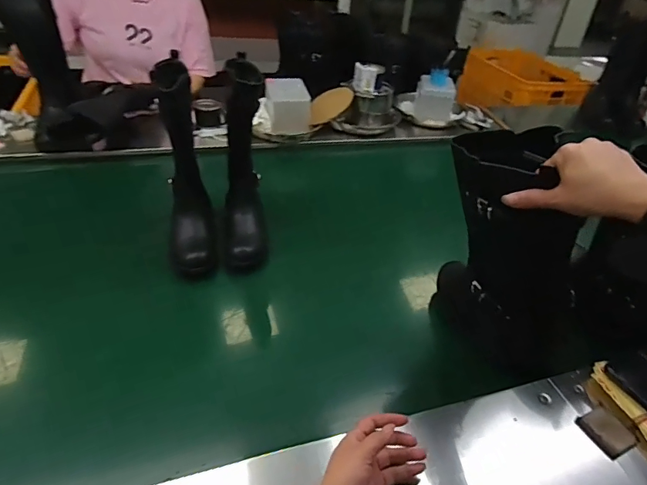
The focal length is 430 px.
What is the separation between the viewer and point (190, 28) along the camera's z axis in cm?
140.7

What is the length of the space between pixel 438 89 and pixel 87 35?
104.8cm

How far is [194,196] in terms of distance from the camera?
0.797 meters

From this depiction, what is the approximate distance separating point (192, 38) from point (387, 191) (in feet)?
2.597

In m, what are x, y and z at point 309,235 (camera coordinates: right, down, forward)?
(-0.047, -0.023, 1.561)

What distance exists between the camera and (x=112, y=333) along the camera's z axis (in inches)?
31.16

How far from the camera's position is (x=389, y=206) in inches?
60.03

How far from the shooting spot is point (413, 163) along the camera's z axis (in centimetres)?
142.4

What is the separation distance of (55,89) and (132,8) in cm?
40.6

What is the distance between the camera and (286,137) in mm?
1173

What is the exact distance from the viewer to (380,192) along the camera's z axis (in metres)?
1.507

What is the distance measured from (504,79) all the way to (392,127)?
3.872ft

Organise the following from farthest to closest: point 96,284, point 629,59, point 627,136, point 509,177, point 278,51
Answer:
point 278,51 > point 627,136 > point 629,59 > point 96,284 > point 509,177

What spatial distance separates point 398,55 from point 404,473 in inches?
53.42

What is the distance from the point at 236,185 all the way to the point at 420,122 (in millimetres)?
822

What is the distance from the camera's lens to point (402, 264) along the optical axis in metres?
1.597

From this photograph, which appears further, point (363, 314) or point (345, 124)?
point (363, 314)

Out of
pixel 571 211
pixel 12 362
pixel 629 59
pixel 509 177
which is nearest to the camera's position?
pixel 571 211

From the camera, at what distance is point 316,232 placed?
5.113ft

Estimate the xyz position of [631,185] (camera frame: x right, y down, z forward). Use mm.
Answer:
(278, -52, 372)

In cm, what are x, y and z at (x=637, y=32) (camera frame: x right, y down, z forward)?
(101.1, -67.4, 134.8)

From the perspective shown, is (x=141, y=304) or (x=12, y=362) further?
(x=141, y=304)
